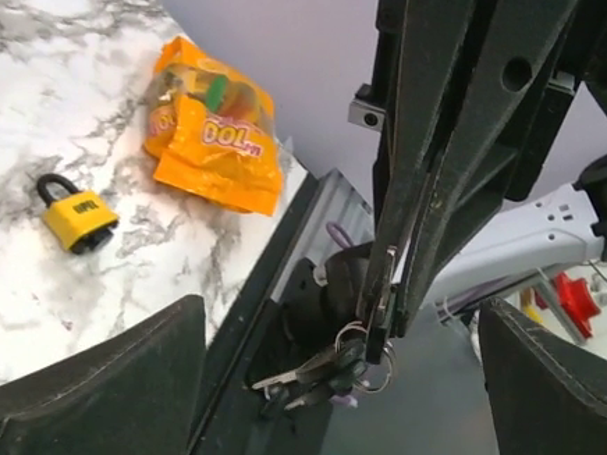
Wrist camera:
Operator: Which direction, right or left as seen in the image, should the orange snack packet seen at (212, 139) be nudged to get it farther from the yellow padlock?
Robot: right
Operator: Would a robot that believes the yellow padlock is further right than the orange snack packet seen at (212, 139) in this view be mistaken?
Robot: yes
